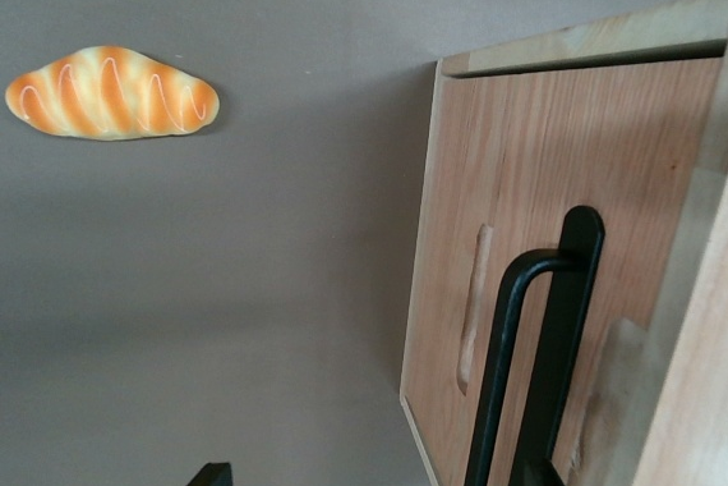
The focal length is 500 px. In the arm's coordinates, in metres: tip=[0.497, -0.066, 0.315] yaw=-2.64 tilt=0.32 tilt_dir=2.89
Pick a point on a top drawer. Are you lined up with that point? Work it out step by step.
Top drawer: at (511, 164)
Where the gripper would land: (315, 220)
Offset right in the image: about 0.108 m
Offset up in the image: about 0.068 m
Image right, in the arm's axes = (cos(yaw), sin(yaw)) = (cos(-2.64), sin(-2.64)) = (-0.877, -0.481)
Image up, in the arm's axes = (-sin(yaw), cos(yaw)) = (0.481, -0.877)
Move = offset right * image right + offset up * image up = 0.108 * (-0.877, -0.481) + 0.068 * (0.481, -0.877) = (-0.062, -0.112) m
New position = tip + move = (0.497, -0.066) + (-0.062, -0.112) = (0.435, -0.178) m
Distance to move = sqrt((-0.062)^2 + (-0.112)^2) = 0.128 m
Lined up (within 0.02 m)? 0.128 >= 0.02, so no
